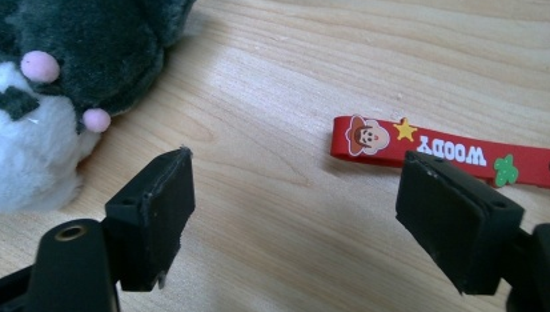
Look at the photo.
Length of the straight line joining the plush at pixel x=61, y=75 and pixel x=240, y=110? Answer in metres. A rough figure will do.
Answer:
The distance is about 0.07 metres.
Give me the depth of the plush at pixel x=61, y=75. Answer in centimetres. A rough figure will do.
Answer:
Estimated at 10 centimetres.
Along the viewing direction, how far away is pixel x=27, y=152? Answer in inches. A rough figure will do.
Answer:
Looks like 4 inches.
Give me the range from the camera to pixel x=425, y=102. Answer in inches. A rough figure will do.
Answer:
I'd say 5 inches.
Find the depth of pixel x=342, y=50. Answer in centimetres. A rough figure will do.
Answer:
Roughly 15 centimetres.
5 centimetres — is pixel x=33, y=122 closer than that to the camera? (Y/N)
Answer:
N
